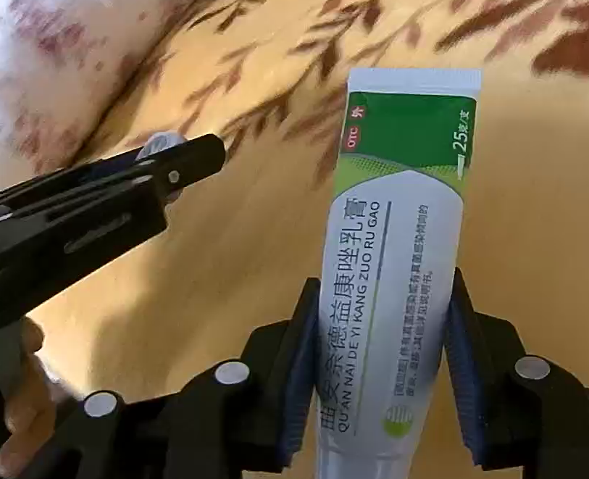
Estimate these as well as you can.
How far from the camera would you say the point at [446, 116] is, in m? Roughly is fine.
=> Depth: 0.10 metres.
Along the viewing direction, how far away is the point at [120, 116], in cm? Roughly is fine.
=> About 49 centimetres.
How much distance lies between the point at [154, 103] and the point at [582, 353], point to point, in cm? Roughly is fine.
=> My estimate is 45 centimetres.
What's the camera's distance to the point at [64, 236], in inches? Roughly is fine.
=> About 5 inches.
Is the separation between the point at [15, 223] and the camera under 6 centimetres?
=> No.
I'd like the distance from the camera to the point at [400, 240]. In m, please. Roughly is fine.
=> Looks like 0.10 metres.
